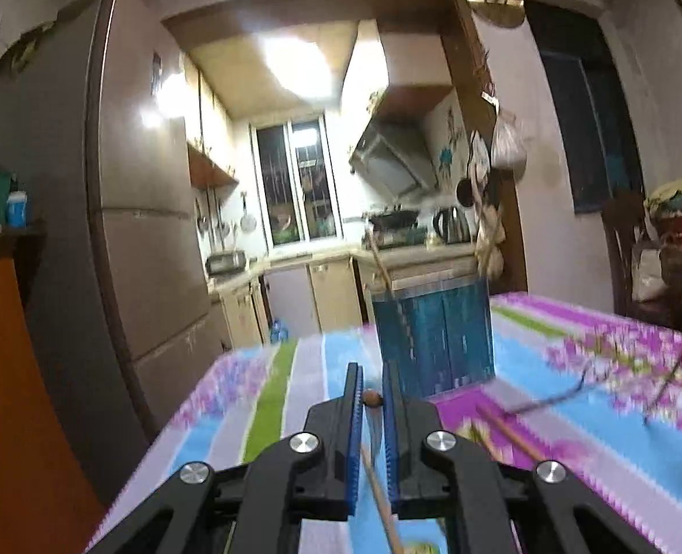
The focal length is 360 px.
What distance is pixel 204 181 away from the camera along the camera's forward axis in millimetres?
2936

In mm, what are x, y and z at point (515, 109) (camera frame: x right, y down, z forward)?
(782, -786, 1354)

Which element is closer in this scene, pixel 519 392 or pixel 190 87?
pixel 519 392

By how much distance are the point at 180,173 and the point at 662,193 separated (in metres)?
2.388

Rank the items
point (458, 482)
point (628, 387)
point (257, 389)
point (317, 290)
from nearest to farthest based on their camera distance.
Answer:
point (458, 482) < point (628, 387) < point (257, 389) < point (317, 290)

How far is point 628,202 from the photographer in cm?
145.5

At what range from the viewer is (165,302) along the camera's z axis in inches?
34.65

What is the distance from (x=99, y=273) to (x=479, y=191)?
1.478 m

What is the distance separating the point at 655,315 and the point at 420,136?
5.988 feet

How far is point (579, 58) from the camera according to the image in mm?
1461

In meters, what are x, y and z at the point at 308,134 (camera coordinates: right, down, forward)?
(-0.363, -1.503, 3.524)

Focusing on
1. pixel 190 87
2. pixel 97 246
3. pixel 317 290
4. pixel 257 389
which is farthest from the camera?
pixel 317 290

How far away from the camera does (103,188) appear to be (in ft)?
2.113

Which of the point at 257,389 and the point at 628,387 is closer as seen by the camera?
the point at 628,387

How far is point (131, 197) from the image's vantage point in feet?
2.497

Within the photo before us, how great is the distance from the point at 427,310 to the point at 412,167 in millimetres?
2014

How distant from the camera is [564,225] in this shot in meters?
1.434

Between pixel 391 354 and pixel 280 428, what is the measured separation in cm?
16.6

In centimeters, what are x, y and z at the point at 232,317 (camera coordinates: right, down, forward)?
(-55.6, 20.3, 174.2)

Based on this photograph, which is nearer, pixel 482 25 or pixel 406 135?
pixel 482 25

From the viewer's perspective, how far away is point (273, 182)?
3.531 m

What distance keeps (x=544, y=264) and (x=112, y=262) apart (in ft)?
5.355

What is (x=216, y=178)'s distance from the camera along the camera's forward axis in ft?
9.716
